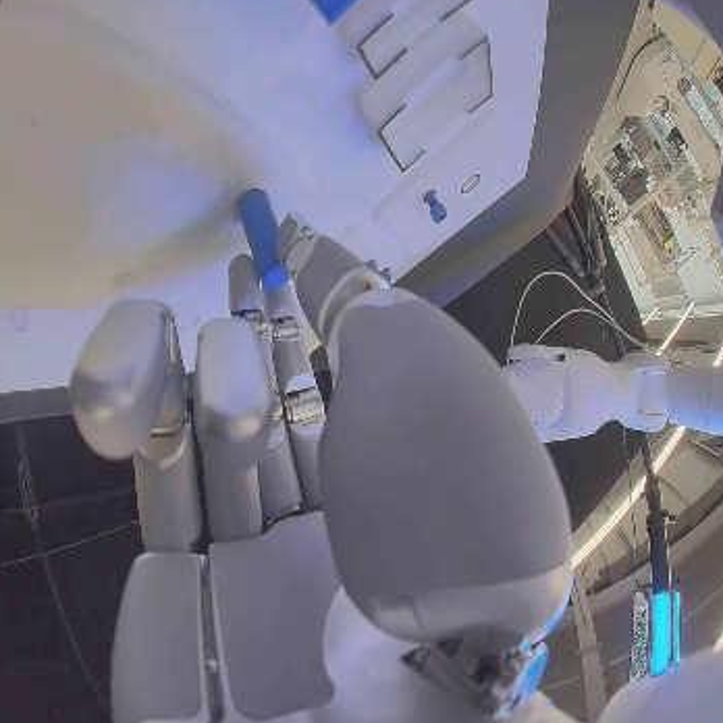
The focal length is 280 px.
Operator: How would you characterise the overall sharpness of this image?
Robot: Slightly soft and grainy
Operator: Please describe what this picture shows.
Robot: A grey and white robotic hand holds a blue cylindrical object near a white surface, with a white robotic arm and an indoor workspace visible in the background.
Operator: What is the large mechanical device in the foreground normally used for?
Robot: Grasping and manipulating objects
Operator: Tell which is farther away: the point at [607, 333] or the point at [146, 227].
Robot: The point at [607, 333].
